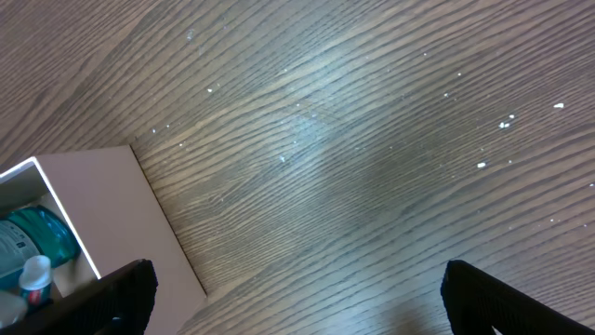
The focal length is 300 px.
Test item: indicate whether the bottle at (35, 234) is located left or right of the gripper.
For the bottle at (35, 234), it's left.
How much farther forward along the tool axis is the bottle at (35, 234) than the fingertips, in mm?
186mm in the pointing direction.
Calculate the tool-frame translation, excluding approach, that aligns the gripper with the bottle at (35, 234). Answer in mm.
You'd move 277mm left and 127mm down.
